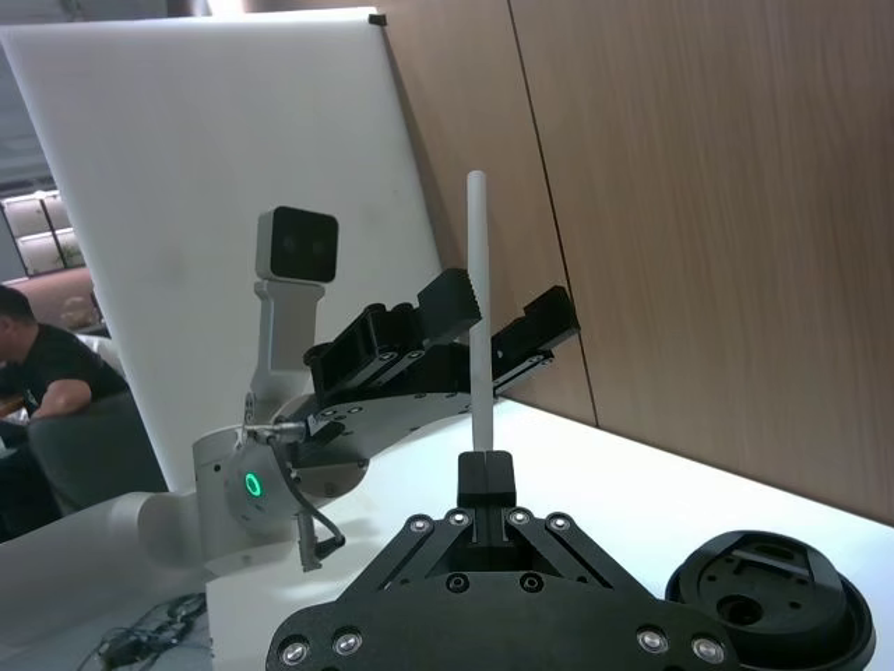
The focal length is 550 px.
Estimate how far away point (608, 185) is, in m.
0.583
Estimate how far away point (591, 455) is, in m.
0.666
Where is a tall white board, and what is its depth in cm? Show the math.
Pixel: (210, 168)
Endpoints: (86, 261), (407, 138)
Size in the image = sqrt((407 - 86)^2 + (261 - 138)^2) = 344 px
Physical size: about 51.9 cm
Depth = focal length * physical size / size in the image = 550 * 51.9 / 344 = 83.0 cm
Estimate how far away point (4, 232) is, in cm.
421.0
